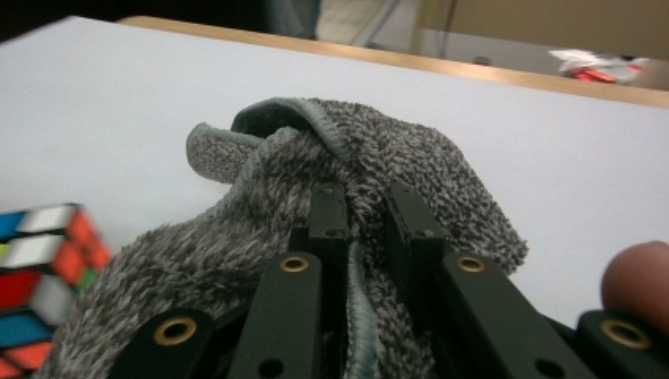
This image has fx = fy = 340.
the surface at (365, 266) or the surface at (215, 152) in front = surface at (365, 266)
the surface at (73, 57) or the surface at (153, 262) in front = surface at (153, 262)
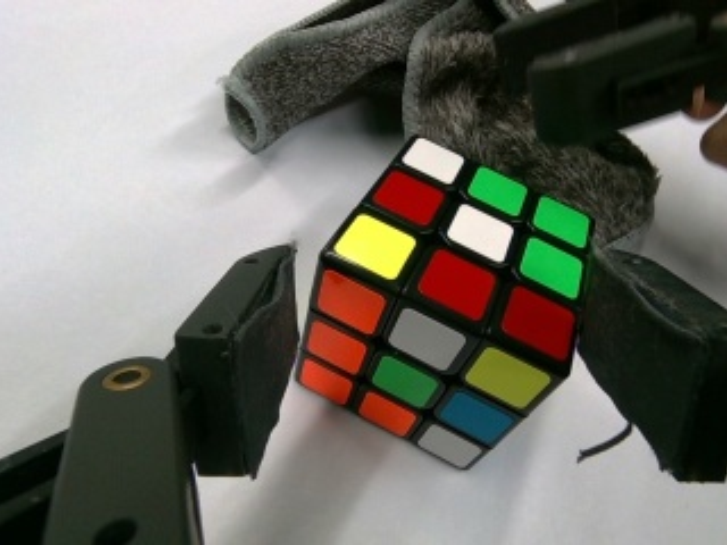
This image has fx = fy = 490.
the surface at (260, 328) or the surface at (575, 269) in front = surface at (260, 328)
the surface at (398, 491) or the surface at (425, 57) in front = surface at (398, 491)
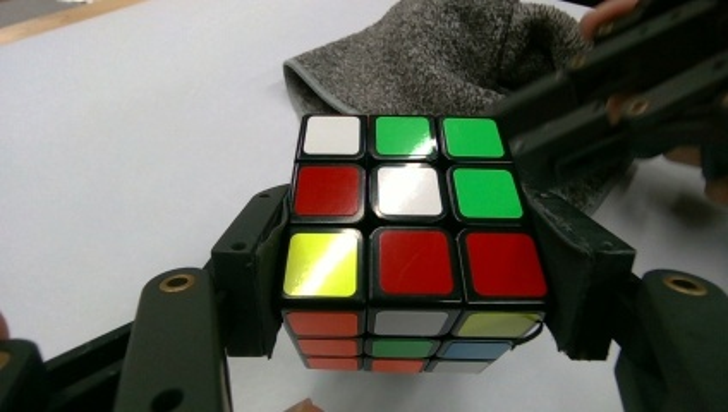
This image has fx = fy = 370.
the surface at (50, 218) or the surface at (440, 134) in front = surface at (440, 134)
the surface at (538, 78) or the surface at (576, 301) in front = surface at (576, 301)
